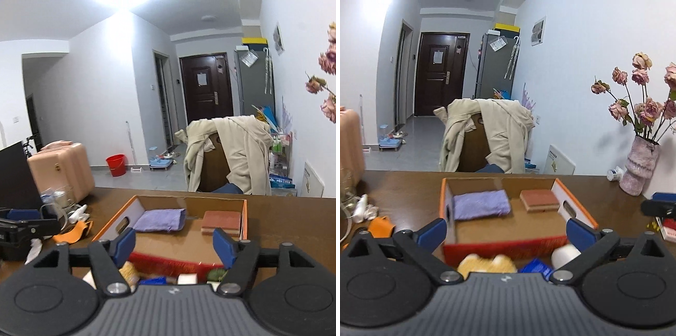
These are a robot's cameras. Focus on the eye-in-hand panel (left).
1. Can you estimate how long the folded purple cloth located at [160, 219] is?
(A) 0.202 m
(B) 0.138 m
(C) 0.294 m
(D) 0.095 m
B
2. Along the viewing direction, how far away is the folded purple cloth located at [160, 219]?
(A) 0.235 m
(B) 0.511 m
B
